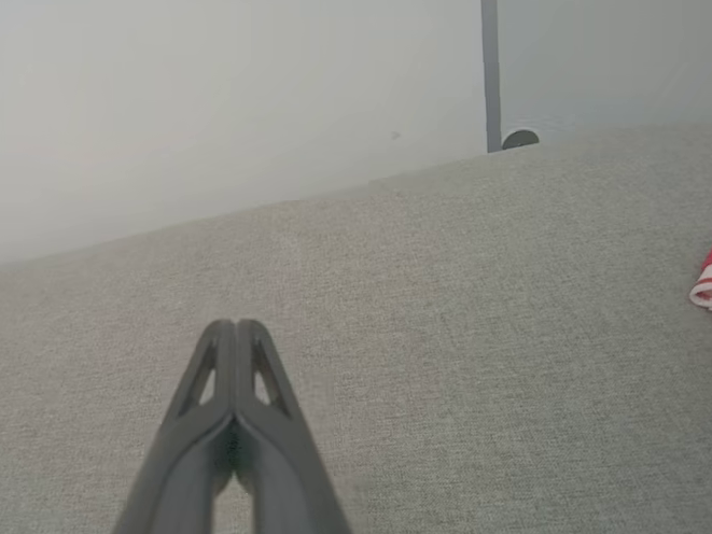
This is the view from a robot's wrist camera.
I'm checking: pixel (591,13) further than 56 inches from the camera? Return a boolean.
false
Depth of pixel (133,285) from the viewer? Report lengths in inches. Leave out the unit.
14.7
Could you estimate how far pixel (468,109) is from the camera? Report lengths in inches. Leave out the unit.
25.7
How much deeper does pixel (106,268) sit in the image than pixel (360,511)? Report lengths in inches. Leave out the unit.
7.0
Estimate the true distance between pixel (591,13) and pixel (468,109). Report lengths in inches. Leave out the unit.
6.0
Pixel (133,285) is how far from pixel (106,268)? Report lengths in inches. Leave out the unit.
1.9
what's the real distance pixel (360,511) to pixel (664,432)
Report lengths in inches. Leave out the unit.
4.8
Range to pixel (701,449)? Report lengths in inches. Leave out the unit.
9.2
